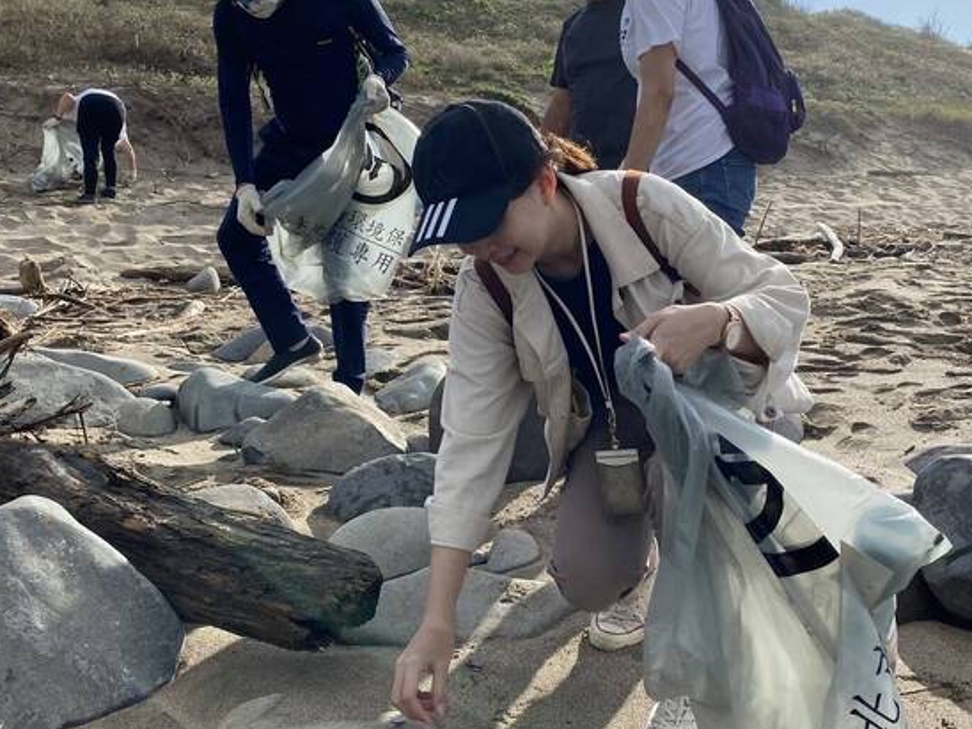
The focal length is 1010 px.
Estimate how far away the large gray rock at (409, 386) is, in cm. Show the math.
Edges: (381, 409), (444, 361)
Actual size ≈ 31.3 cm
Apparent size = √((444 − 381)² + (409 − 361)²) = 79 px
Depth = focal length × actual size ÷ apparent size = 1010 × 31.3 ÷ 79 = 400.2 cm
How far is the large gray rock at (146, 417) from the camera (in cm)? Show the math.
Edges: (115, 418), (177, 418)
Actual size ≈ 22.5 cm
Apparent size = 177 − 115 = 62 px
Depth = focal length × actual size ÷ apparent size = 1010 × 22.5 ÷ 62 = 366.5 cm
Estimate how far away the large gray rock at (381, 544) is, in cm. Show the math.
Edges: (329, 542), (429, 542)
Actual size ≈ 24.7 cm
Apparent size = 429 − 329 = 100 px
Depth = focal length × actual size ÷ apparent size = 1010 × 24.7 ÷ 100 = 249.5 cm
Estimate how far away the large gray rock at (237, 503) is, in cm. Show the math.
Edges: (192, 492), (294, 521)
Actual size ≈ 27.2 cm
Apparent size = √((294 − 192)² + (521 − 492)²) = 106 px
Depth = focal length × actual size ÷ apparent size = 1010 × 27.2 ÷ 106 = 259.2 cm
